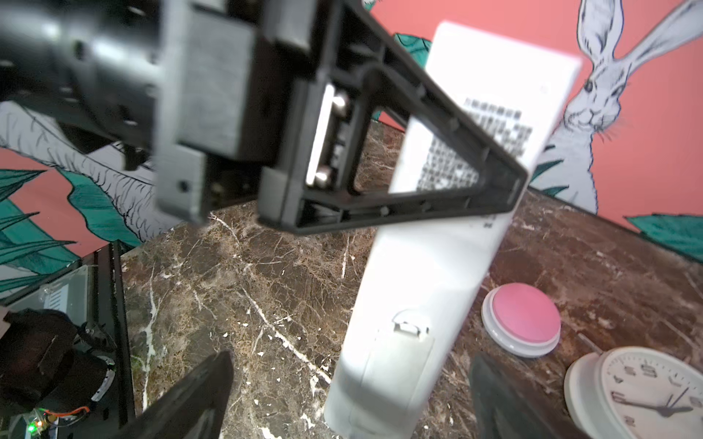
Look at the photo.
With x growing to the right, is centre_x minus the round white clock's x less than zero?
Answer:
yes
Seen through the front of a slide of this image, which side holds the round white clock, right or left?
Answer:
right
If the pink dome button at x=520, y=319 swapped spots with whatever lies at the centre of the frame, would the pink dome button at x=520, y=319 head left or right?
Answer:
left
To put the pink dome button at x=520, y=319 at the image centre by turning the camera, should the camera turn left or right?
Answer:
right
